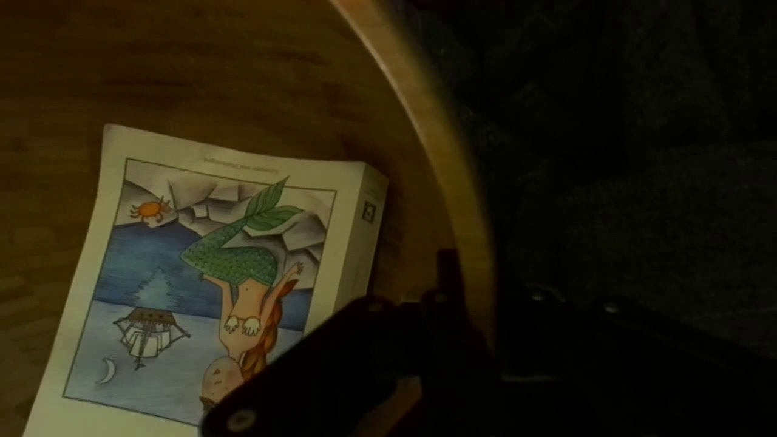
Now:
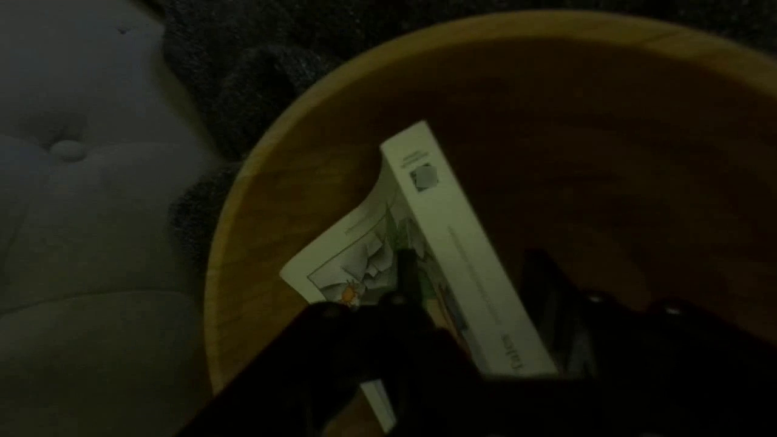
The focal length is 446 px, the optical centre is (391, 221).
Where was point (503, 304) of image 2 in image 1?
moved
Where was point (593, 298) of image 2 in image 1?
on the gripper
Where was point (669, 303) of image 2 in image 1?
on the gripper
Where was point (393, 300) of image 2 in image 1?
on the gripper
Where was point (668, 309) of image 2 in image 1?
on the gripper
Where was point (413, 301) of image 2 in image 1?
on the gripper
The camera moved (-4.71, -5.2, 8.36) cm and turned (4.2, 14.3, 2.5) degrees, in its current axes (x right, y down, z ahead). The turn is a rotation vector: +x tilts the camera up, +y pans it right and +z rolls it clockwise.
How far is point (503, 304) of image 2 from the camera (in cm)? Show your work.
Match in image 1: it moved, so can't triangulate
Depth by eye ≈ 14.6 cm
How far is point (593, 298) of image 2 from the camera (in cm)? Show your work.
Match in image 1: it moves with the camera, so can't triangulate
Depth by eye ≈ 12.7 cm
